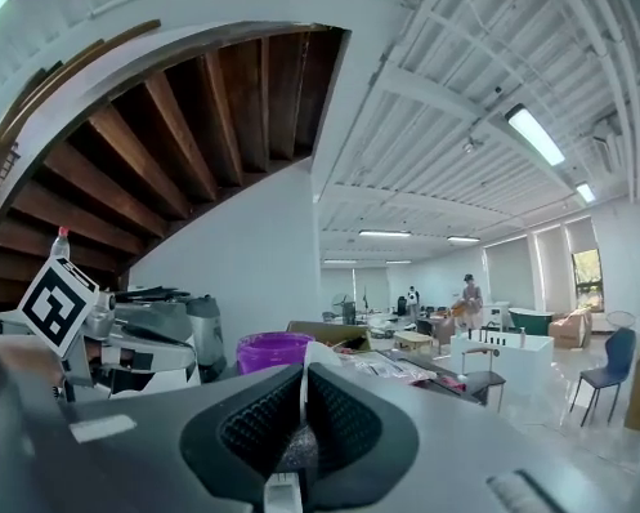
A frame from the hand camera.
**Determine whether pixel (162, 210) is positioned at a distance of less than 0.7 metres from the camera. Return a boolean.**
False

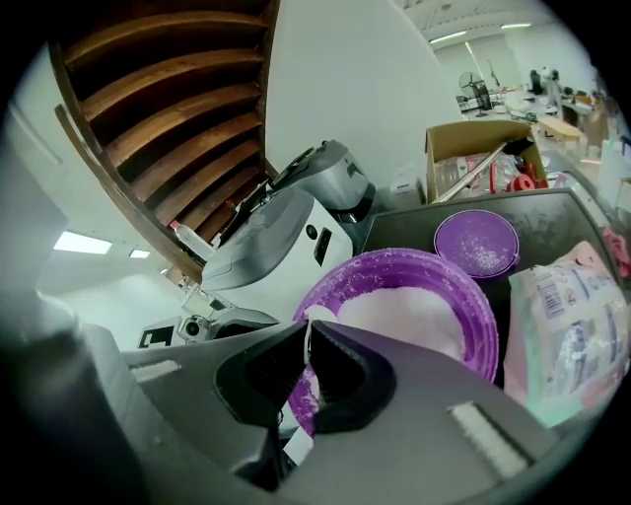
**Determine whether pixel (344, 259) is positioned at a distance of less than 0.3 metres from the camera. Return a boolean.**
False

